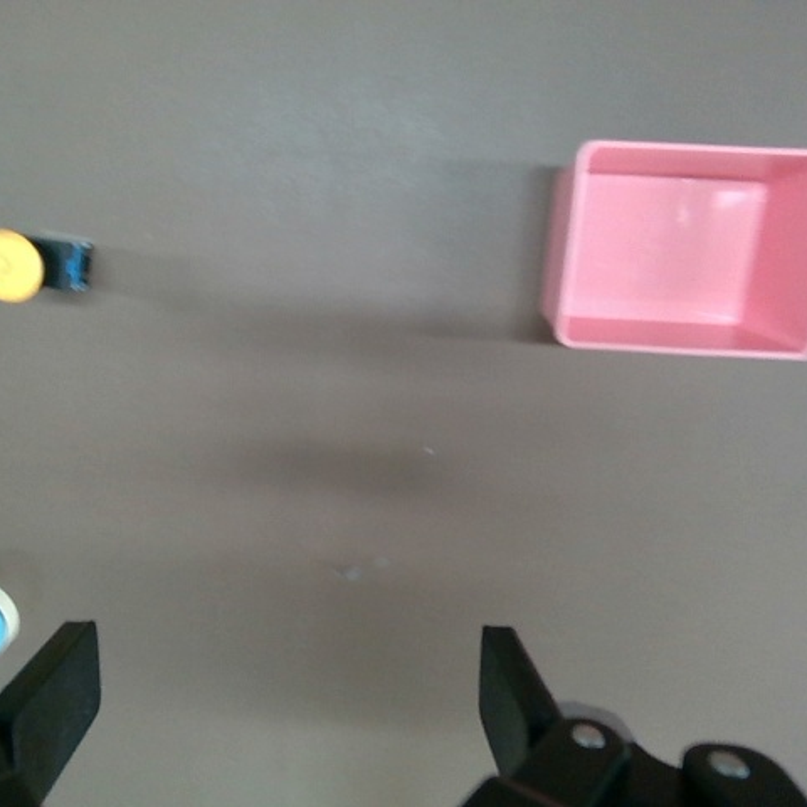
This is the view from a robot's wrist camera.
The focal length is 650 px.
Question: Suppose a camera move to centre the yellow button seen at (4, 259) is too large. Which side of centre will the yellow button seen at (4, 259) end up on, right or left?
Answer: Right

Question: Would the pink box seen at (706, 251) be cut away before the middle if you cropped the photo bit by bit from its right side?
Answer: Yes

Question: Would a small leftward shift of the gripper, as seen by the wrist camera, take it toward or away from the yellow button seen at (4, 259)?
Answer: Toward

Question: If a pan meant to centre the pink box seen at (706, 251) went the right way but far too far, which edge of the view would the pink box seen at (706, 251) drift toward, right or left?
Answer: Left

